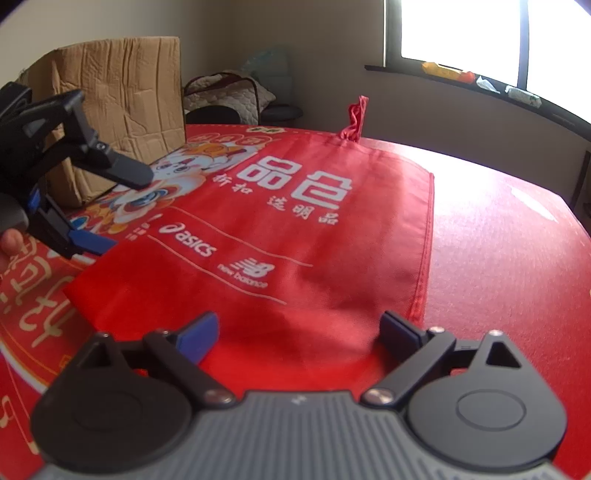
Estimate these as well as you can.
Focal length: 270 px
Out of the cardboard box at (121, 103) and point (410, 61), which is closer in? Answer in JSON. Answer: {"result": "cardboard box at (121, 103)"}
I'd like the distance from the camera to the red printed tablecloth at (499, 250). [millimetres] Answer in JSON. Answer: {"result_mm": 224}
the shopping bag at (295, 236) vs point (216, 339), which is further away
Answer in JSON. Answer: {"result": "shopping bag at (295, 236)"}
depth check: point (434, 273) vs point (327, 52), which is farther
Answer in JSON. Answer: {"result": "point (327, 52)"}
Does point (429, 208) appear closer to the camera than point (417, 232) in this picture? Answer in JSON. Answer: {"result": false}
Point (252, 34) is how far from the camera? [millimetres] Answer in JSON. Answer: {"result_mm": 1070}
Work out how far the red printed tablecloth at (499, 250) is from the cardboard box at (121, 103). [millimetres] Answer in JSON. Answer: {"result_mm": 541}
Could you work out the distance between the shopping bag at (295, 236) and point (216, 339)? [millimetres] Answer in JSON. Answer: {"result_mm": 107}
